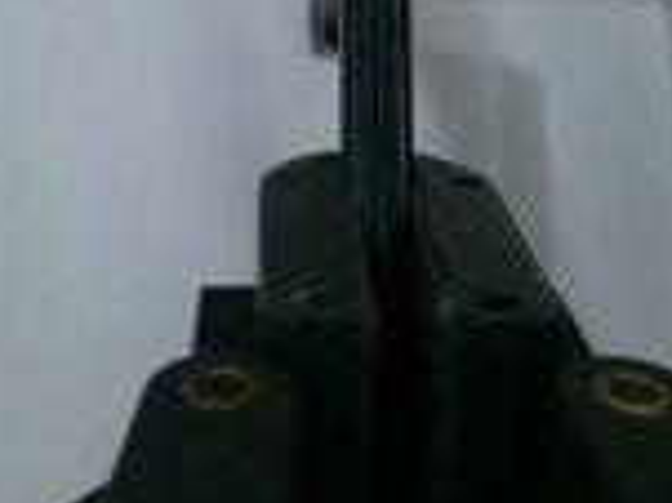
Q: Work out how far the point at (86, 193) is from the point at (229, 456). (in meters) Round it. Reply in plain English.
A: I'd say 0.09 meters.
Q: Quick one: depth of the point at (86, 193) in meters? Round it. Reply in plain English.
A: Estimated at 0.15 meters.
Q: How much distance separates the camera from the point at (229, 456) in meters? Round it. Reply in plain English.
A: That's 0.06 meters.
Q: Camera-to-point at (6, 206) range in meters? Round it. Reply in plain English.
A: It's 0.14 meters away.
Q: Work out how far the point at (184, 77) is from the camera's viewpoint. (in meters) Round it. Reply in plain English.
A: The depth is 0.15 meters.
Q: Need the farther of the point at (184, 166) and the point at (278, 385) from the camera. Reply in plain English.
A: The point at (184, 166) is the more distant one.
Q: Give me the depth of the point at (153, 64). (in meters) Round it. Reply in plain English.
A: Maybe 0.15 meters.
